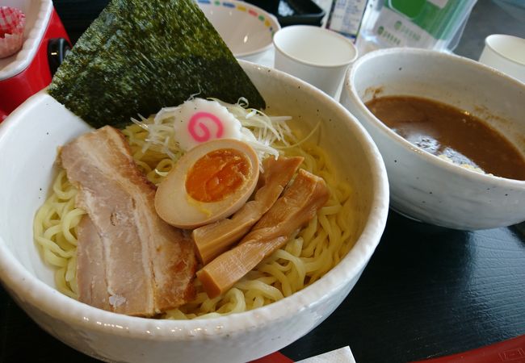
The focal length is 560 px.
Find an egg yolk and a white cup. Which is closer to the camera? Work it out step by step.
Egg yolk: at (217, 175), depth ≈ 27.6 cm
White cup: at (314, 56), depth ≈ 44.9 cm
Compare the depths: 27.6 < 44.9
Closer to the camera: egg yolk
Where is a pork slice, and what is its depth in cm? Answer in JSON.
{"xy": [128, 227], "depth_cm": 26.6}
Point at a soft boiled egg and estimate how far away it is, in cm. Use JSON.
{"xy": [207, 183], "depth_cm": 27.5}
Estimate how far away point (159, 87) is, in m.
0.31
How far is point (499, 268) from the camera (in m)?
0.31
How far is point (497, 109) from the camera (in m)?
0.36
